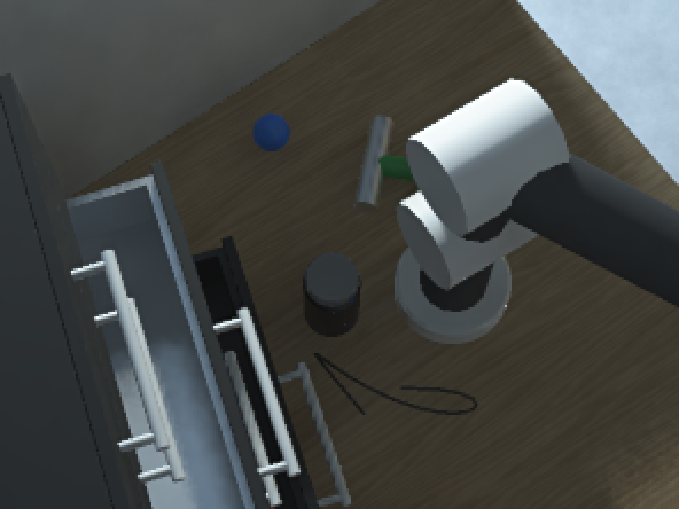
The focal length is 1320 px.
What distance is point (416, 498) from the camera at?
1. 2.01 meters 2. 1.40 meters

2. 1.40 meters

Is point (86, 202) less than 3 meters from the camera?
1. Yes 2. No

1. Yes

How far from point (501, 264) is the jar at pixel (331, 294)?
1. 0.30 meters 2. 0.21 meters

2. 0.21 meters

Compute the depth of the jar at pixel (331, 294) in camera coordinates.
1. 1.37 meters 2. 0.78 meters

1. 1.37 meters

